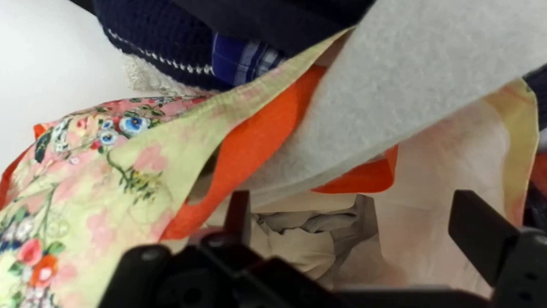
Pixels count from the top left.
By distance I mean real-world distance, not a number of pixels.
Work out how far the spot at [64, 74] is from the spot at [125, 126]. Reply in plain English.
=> Looks like 0.217 m.
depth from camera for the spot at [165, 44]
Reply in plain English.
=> I'd say 0.308 m.
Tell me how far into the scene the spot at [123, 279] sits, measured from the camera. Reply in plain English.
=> The camera is 0.096 m from the spot at [123, 279].
